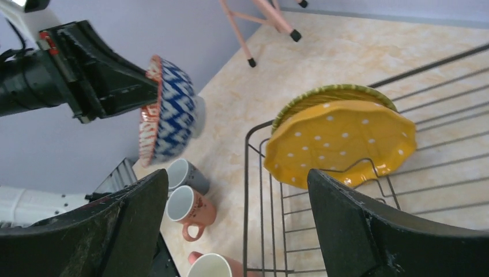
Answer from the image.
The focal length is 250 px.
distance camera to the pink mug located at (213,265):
371 millimetres
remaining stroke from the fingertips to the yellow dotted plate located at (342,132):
130 millimetres
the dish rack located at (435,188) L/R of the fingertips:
right
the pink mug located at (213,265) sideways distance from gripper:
43 millimetres left
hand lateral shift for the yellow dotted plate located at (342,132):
128 millimetres right
